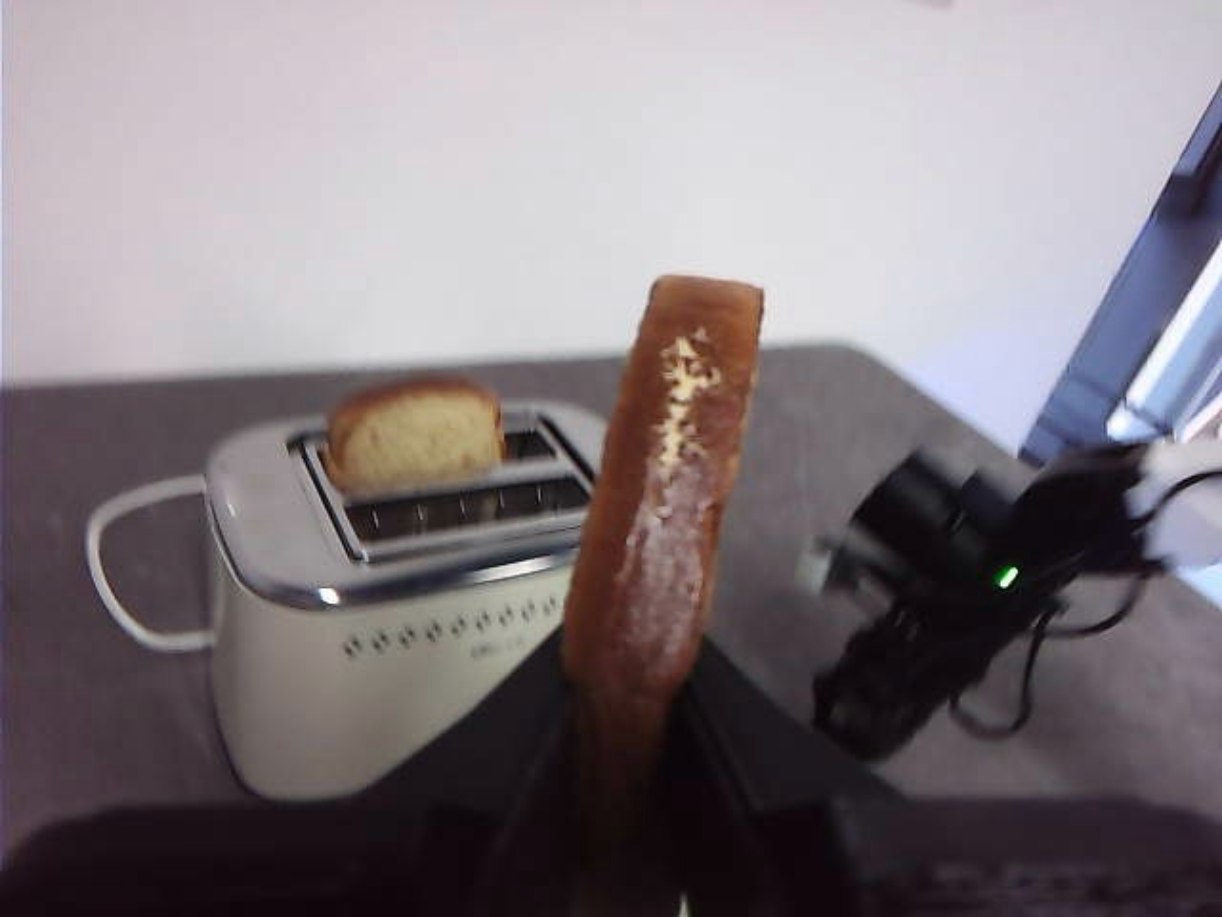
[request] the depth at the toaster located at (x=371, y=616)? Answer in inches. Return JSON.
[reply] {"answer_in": 16.5}
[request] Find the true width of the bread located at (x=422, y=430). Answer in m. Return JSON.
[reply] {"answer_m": 0.060}
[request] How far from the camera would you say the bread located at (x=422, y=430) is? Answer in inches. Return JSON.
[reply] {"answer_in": 19.7}
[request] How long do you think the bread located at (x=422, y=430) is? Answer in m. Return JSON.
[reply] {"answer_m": 0.100}
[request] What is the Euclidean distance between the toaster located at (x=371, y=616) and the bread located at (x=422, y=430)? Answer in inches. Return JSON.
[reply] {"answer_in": 4.8}
